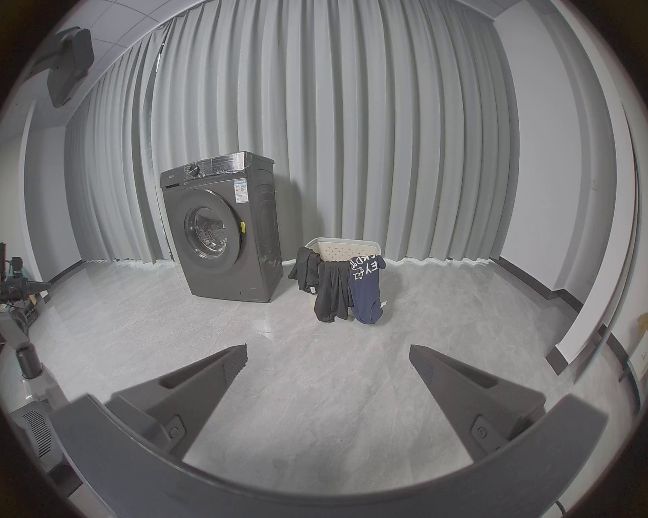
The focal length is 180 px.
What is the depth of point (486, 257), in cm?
144.8
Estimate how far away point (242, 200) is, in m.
0.770
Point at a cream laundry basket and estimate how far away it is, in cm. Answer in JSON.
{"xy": [331, 249], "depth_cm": 105.4}
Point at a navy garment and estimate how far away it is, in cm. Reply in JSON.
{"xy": [363, 274], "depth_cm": 74.8}
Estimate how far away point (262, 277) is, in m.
0.945
